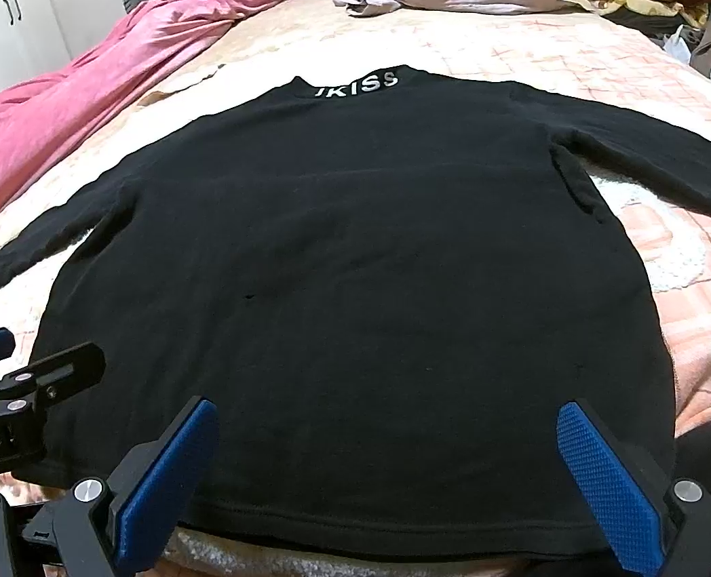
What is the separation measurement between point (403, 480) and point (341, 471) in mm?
29

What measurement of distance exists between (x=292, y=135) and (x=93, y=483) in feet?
1.198

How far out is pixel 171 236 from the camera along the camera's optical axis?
30.0cm

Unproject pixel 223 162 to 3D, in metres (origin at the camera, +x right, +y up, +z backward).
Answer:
(-0.127, 0.119, -0.369)

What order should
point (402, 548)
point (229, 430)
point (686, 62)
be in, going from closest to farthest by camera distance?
point (402, 548) < point (229, 430) < point (686, 62)

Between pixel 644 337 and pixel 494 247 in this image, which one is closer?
pixel 644 337

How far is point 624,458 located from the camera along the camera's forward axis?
2.83 inches

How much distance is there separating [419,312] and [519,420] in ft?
0.254

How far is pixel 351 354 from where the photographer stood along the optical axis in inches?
8.36

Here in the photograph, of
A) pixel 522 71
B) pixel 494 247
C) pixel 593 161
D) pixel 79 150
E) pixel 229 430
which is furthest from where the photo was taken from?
pixel 79 150

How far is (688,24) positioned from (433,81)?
1660mm

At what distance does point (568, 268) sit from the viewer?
21.7cm

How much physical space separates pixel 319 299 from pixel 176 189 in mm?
205

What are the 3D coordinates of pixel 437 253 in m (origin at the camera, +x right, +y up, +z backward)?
(0.048, 0.021, -0.243)

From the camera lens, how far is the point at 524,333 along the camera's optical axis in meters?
0.199

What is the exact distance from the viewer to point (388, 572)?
0.646 feet

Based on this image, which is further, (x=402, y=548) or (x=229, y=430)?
(x=229, y=430)

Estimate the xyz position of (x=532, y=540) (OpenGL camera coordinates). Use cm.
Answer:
(7.9, -11.7, -15.3)

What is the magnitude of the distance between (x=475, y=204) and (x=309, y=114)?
9.22 inches

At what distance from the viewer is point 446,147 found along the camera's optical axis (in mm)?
317

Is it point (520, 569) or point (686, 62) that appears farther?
point (686, 62)

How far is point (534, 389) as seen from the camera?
0.181 m

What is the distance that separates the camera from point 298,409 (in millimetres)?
199
